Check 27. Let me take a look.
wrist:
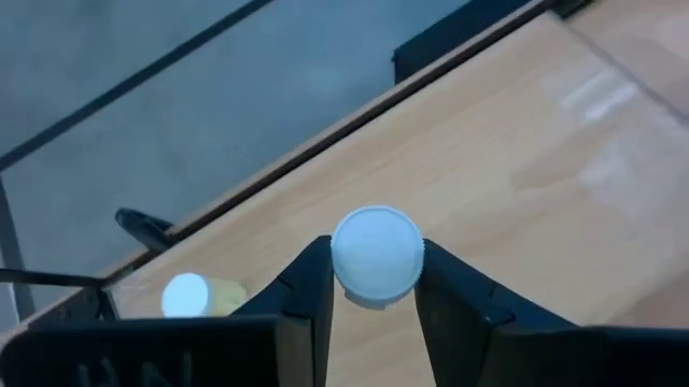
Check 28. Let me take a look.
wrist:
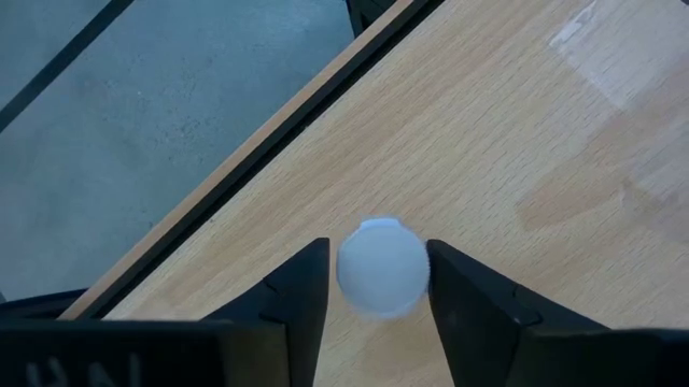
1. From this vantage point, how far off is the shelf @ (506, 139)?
15.4 centimetres
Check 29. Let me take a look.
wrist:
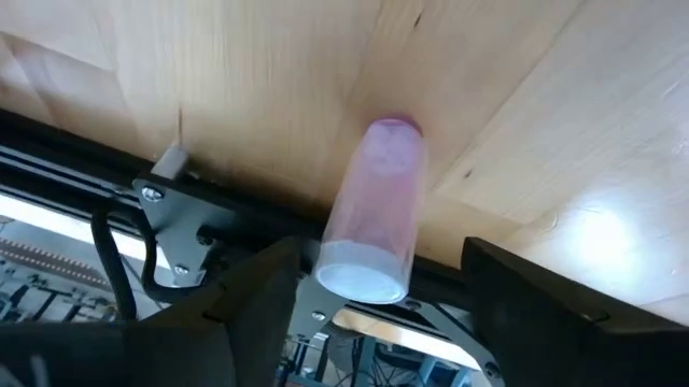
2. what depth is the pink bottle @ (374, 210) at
10.1 centimetres
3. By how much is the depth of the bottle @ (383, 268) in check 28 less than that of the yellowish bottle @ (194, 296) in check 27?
8.7 centimetres
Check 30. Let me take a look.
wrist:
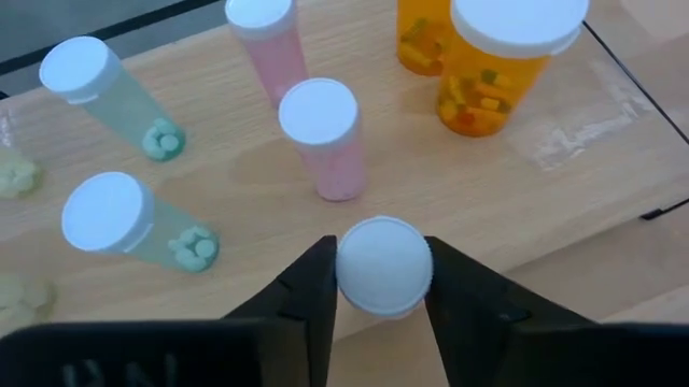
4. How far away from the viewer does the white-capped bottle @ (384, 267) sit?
9.5 centimetres
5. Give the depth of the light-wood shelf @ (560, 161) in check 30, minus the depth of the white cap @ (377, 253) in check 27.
7.6 centimetres
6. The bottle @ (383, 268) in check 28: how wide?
2.7 centimetres
